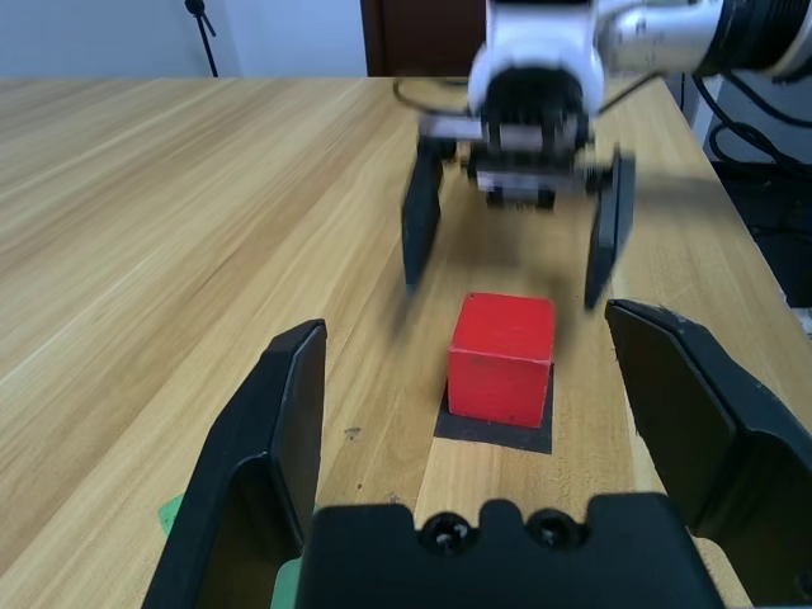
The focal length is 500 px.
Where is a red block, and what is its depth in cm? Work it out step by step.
Position in the image: (500, 352)
Edge pixels: (492, 421), (507, 296)
Size in pixels = √((507 − 492)² + (421 − 296)²) = 126 px
Physical size ≈ 5.6 cm
Depth = focal length × physical size / size in pixels = 500 × 5.6 / 126 = 22.2 cm
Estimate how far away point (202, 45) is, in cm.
168.0
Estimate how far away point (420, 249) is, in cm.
23.4
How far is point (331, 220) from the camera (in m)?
0.374
